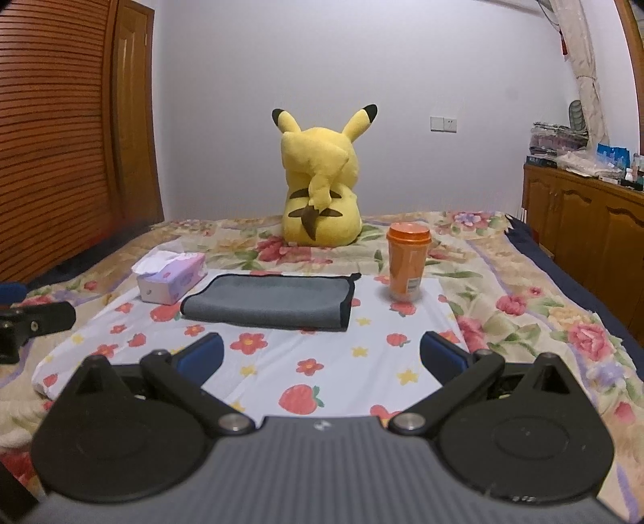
Please tell me the depth of the surface at column 162, row 310 as seen from the camera. Give it in metres. Digits only.
0.52

Do you think the surface at column 354, row 261 or the surface at column 447, row 124 is closer to the camera?
surface at column 354, row 261

Tell me how far it is between the surface at column 162, row 310 and the surface at column 407, row 178. Give it in metres. Digits only.
1.60

Camera distance of the surface at column 276, row 248? Give it in metres. Digits only.
0.85

Work out how far the surface at column 407, row 178 is from the camera's viewpoint. Give it in metres. Digits only.
1.73

